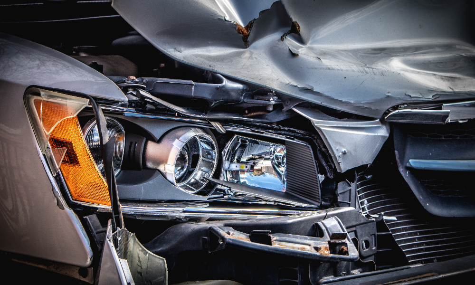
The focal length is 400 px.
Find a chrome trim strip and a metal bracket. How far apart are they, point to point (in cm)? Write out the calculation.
Chrome trim strip: at (205, 212), depth: about 80.0 cm
Metal bracket: at (290, 243), depth: about 75.4 cm
Difference in the image plane: about 17.0 cm
Depth difference = 80.0 - 75.4 = 4.6 cm
Straight-line distance = sqrt(difference in the image plane^2 + depth difference^2) = sqrt(17.0^2 + 4.6^2) = 17.6 cm
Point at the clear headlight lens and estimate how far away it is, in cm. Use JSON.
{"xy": [255, 163], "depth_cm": 89.5}
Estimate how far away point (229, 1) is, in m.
0.82
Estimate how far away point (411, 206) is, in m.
1.09
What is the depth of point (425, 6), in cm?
98.5
